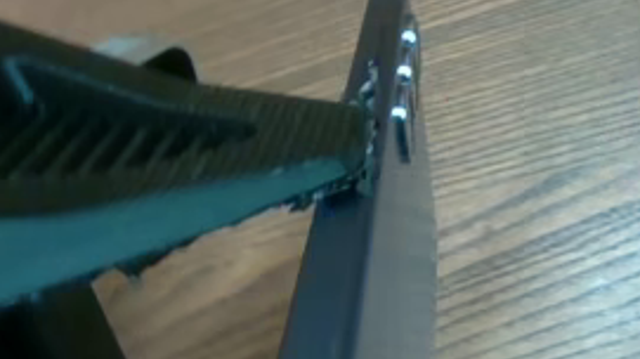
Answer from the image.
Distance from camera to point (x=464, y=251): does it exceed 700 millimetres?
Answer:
No
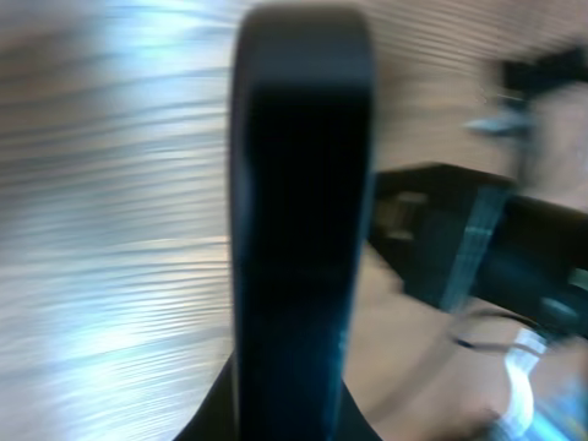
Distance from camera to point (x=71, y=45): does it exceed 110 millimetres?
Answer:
Yes
